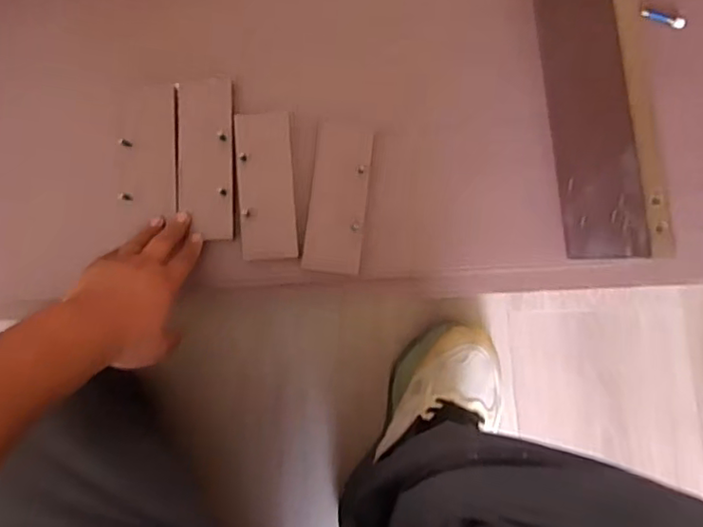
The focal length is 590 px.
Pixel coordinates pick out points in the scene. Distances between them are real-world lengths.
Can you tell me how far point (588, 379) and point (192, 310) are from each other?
0.482m

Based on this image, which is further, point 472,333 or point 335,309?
point 335,309

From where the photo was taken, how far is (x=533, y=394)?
765 millimetres

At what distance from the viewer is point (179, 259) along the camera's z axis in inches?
23.25

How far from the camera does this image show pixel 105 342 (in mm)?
469

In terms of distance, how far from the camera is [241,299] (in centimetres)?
74.7

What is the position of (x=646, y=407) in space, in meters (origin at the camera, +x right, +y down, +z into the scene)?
(0.332, 0.160, 0.771)

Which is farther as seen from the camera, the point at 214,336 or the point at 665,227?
the point at 214,336

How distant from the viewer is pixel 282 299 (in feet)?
2.489

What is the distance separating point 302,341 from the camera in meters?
0.767

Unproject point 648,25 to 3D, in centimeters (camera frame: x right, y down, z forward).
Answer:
(33.6, -27.8, 70.8)

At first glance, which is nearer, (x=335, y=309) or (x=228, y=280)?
(x=228, y=280)

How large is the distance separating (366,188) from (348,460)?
0.338 meters

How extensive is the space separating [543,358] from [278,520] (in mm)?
370

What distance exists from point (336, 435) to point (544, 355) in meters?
0.268

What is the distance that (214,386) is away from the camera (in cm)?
74.8

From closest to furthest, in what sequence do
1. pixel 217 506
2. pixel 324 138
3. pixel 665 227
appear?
1. pixel 665 227
2. pixel 324 138
3. pixel 217 506

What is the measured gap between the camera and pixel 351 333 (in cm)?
76.5

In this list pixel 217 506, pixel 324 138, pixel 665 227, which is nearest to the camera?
pixel 665 227

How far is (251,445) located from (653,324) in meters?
0.499

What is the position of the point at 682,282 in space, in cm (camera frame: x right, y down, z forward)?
(37.9, 1.7, 76.6)

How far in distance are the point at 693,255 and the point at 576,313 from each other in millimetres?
147

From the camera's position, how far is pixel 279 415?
2.508 ft
